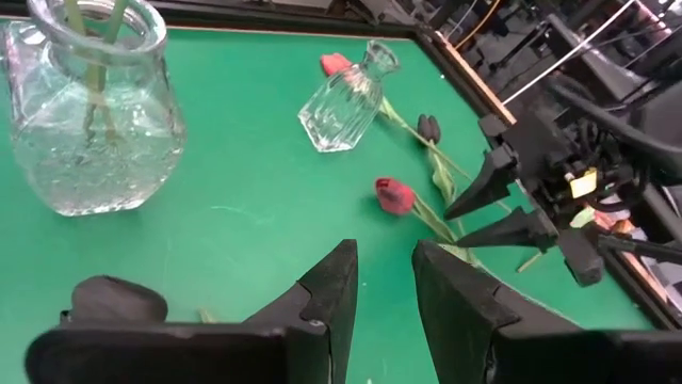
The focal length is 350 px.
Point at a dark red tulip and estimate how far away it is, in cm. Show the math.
Location: (396, 196)
Edges: (375, 187), (412, 206)
Apparent size = sqrt((412 - 375)**2 + (206 - 187)**2) = 42 px
Real size ~ 4.2 cm
Depth = focal length * real size / apparent size = 350 * 4.2 / 42 = 35.0 cm
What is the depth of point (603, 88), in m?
0.887
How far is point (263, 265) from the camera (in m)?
0.255
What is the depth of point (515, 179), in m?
0.335
